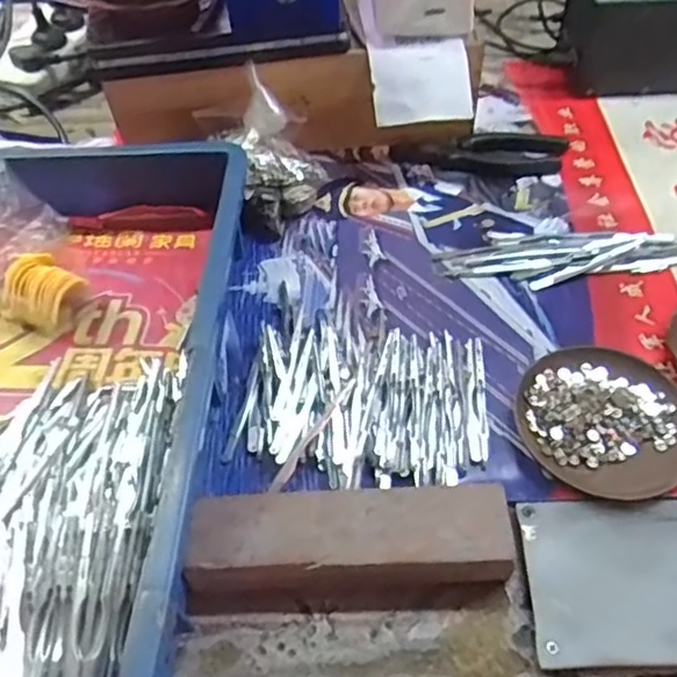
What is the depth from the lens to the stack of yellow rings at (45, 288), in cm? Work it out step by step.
Edge pixels: (1, 293), (87, 293)
True size across the view ≈ 6.5 cm
Size in the image = 87 - 1 = 86 px
Focal length ≈ 670 px
Distance from the camera = focal length · true size / size in the image = 670 · 6.5 / 86 = 50.6 cm
